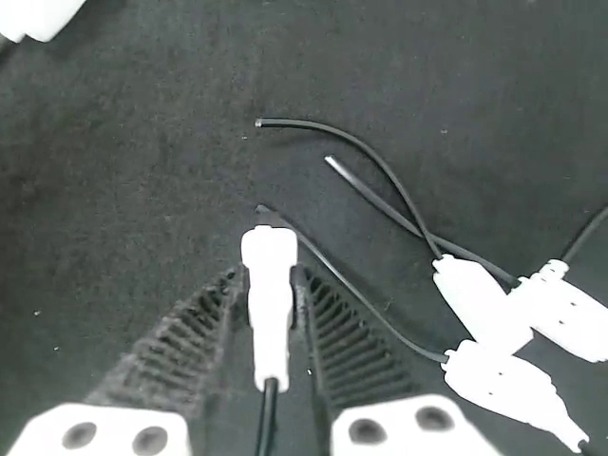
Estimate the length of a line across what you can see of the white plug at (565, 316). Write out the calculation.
True span: about 3.1 cm
Endpoints: (545, 335), (589, 295)
Span in the image = sqrt((589 - 545)^2 + (335 - 295)^2) = 59 px
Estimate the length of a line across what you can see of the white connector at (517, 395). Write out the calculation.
True span: about 2.9 cm
Endpoints: (507, 416), (532, 365)
Span in the image = sqrt((532 - 507)^2 + (416 - 365)^2) = 57 px
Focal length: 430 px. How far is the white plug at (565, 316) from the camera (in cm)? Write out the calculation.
Depth = focal length * true span / span in the image = 430 * 3.1 / 59 = 22.6 cm
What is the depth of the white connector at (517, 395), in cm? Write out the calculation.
Depth = focal length * true span / span in the image = 430 * 2.9 / 57 = 21.9 cm
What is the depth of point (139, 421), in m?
0.073
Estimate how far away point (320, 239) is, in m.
0.228
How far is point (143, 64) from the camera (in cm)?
21.3
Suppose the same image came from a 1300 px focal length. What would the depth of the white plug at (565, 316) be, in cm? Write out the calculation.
Depth = focal length * true span / span in the image = 1300 * 3.1 / 59 = 68.3 cm
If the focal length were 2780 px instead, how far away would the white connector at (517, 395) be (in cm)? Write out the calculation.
Depth = focal length * true span / span in the image = 2780 * 2.9 / 57 = 141.4 cm
